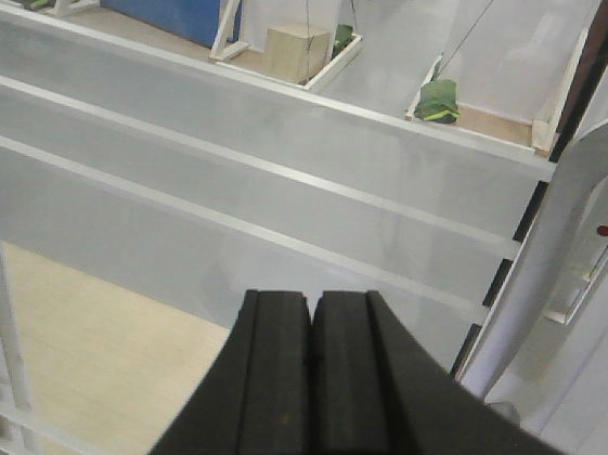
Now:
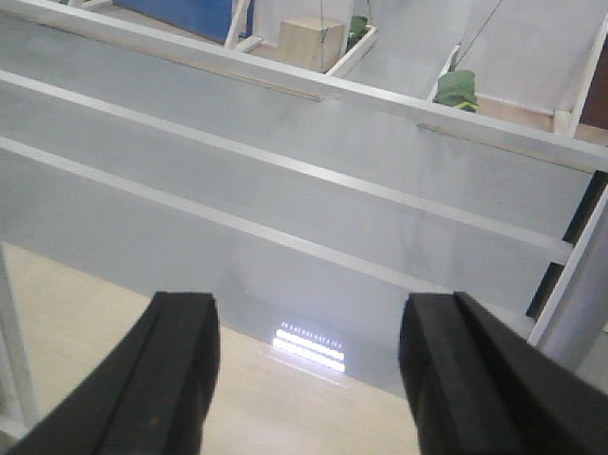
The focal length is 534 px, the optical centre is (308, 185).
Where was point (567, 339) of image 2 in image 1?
[513, 326]
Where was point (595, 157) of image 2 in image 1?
[540, 168]
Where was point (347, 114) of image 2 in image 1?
[326, 125]
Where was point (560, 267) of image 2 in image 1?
[510, 262]
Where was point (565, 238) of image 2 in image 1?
[515, 238]
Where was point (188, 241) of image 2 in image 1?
[179, 237]
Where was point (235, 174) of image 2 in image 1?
[225, 177]
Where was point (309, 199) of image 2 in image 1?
[292, 201]
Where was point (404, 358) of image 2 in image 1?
on the gripper
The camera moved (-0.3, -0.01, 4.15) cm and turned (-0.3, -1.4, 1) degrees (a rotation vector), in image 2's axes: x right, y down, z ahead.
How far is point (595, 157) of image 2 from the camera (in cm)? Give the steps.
Same point in image 1: (540, 168)
Lens distortion: small
Without the rotation = (540, 168) rotated by (0.3, 1.4, -1) degrees = (555, 161)
Disparity in x = 555 - 595 = -40 px
Pixels from centre = 555 - 308 = 247 px
Depth = (focal length · move right - pixels from centre · move ahead) / disparity = (534 · (-0.3) - 247 · 4.15) / (-40) = (-160.2 - 1025.05) / (-40) = -1185.25 / (-40) = 29.6 cm
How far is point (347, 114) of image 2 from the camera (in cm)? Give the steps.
Same point in image 1: (326, 125)
Lens distortion: small
Without the rotation = (326, 125) rotated by (0.3, 1.4, -1) degrees = (338, 122)
Disparity in x = 338 - 347 = -9 px, too small to triangulate
Depth by eye ≈ 34.9 cm
